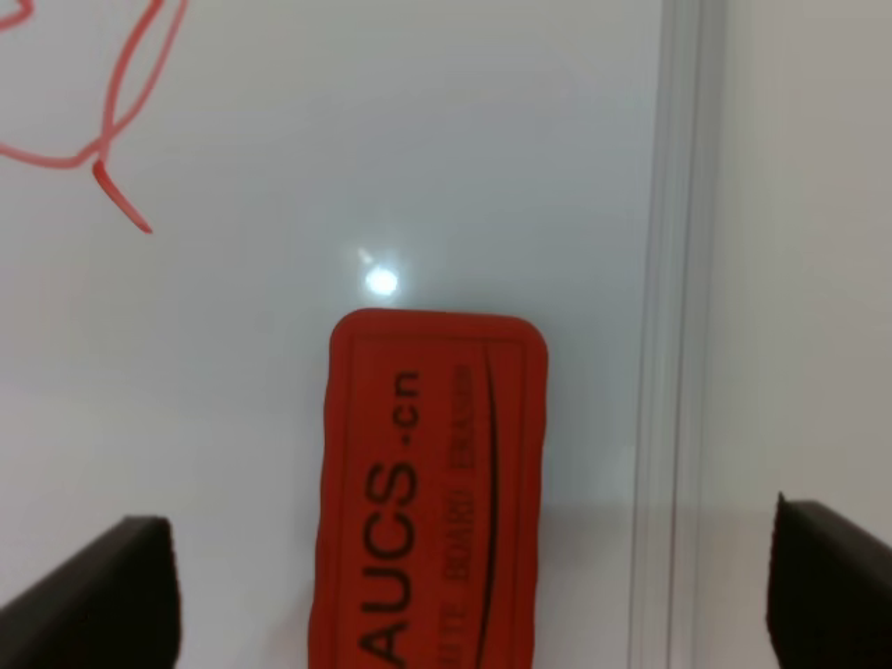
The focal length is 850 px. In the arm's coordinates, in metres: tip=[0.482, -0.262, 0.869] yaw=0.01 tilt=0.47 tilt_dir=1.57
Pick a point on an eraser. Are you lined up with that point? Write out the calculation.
Eraser: pixel (434, 475)
Going straight down, the gripper lands at: (443, 478)
Offset right in the image: about -0.003 m
Offset up in the image: about 0.000 m
Image right, in the arm's axes = (cos(yaw), sin(yaw)) = (cos(0.01), sin(0.01)) = (1.000, 0.010)
Image up, in the arm's axes = (-sin(yaw), cos(yaw)) = (-0.010, 1.000)
Move = offset right * image right + offset up * image up = -0.003 * (1.000, 0.010) + 0.000 * (-0.010, 1.000) = (-0.003, 0.000) m
New position = tip + move = (0.482, -0.262) + (-0.003, 0.000) = (0.479, -0.262) m
Length of the move = sqrt((-0.003)^2 + 0.000^2) = 0.003 m
Lined up (within 0.02 m)? 0.003 < 0.02, so yes
